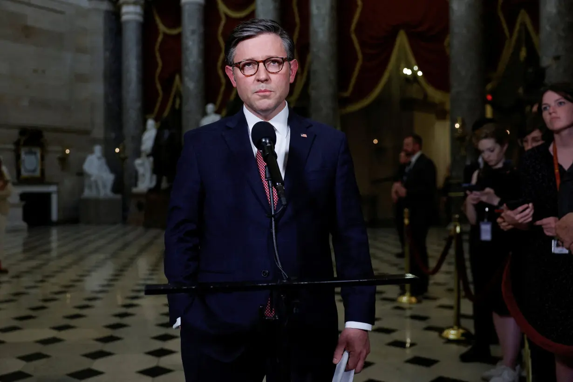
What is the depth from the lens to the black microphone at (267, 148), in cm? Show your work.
Edge pixels: (269, 122), (282, 205)
Physical span across the view: about 23.2 cm
Apparent span = sqrt((282 - 269)^2 + (205 - 122)^2) = 84 px
Focal length: about 590 px
Distance from the camera = focal length * physical span / apparent span = 590 * 23.2 / 84 = 163.0 cm
